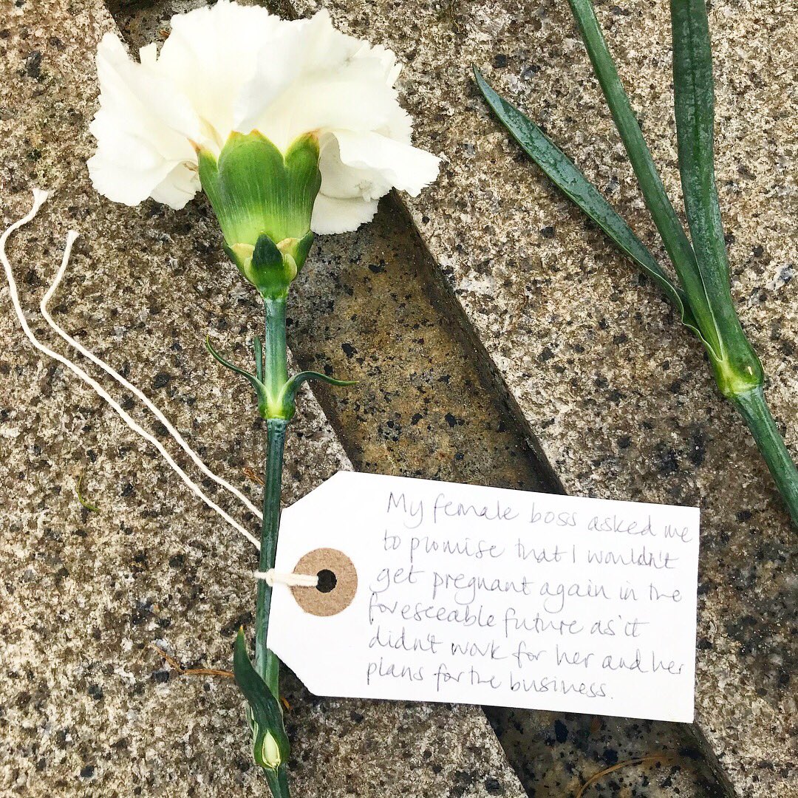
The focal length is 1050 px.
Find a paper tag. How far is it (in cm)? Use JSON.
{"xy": [488, 596], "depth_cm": 21.2}
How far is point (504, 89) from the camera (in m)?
0.227
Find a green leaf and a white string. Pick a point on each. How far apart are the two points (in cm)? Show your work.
Green leaf: pixel (581, 191), depth: about 21.5 cm
White string: pixel (130, 386), depth: about 21.3 cm
Offset across the image: about 10.0 cm
Depth offset = 21.5 - 21.3 = 0.2 cm
Total distance = sqrt(offset across the image^2 + depth offset^2) = sqrt(10.0^2 + 0.2^2) = 10.0 cm
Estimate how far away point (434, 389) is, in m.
0.237
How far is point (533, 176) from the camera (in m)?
0.225
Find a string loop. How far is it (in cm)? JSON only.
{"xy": [287, 578], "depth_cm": 19.1}
